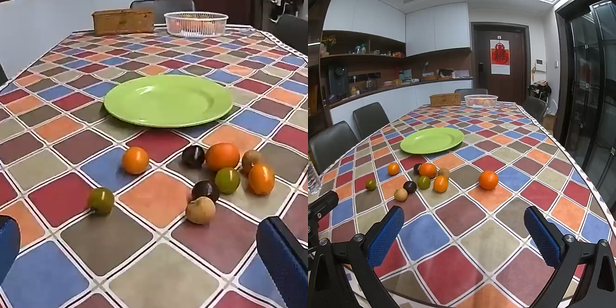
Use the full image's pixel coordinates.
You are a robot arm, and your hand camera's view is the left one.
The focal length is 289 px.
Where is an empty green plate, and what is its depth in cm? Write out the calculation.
Pixel: (168, 101)
Edges: (103, 101), (232, 101)
Span in the image = 232 − 103 = 129 px
Actual span ≈ 21.6 cm
Depth = focal length × actual span ÷ span in the image = 289 × 21.6 ÷ 129 = 48.4 cm
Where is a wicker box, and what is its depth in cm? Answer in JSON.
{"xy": [124, 21], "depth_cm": 110.4}
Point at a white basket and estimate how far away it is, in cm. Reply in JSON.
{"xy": [196, 23], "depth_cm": 98.7}
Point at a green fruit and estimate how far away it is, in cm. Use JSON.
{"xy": [101, 201], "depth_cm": 27.1}
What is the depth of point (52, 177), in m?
0.34
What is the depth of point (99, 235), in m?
0.26
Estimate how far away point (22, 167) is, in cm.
35.8
